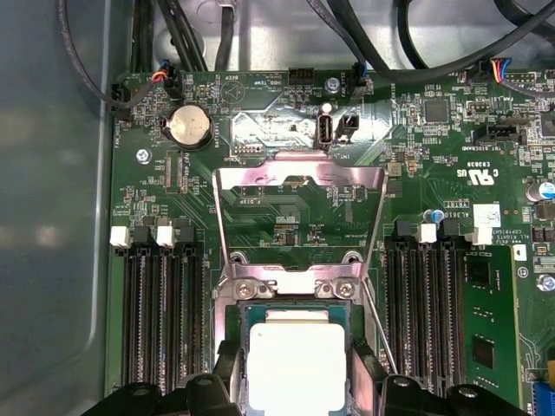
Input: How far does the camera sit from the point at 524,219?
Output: ~6.6 in
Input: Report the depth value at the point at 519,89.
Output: ~6.1 in
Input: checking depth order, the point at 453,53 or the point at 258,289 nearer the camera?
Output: the point at 258,289
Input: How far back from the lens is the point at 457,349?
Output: ~6.2 in
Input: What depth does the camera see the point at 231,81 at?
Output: ~6.9 in
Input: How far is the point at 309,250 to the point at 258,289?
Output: ~1.2 in
